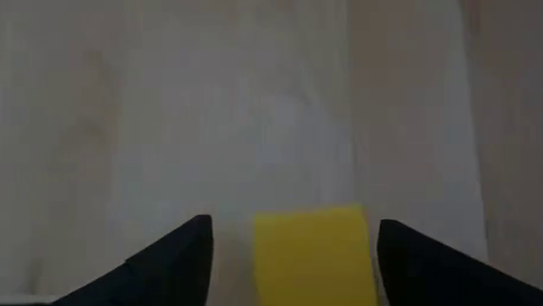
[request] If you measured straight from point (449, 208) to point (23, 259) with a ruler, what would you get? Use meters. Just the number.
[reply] 0.143
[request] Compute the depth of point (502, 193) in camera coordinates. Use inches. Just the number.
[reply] 5.1
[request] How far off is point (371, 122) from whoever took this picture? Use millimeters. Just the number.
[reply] 136
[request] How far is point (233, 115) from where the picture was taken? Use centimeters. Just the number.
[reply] 13.7
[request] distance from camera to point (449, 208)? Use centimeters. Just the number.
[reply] 12.8
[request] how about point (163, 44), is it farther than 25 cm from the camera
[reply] no
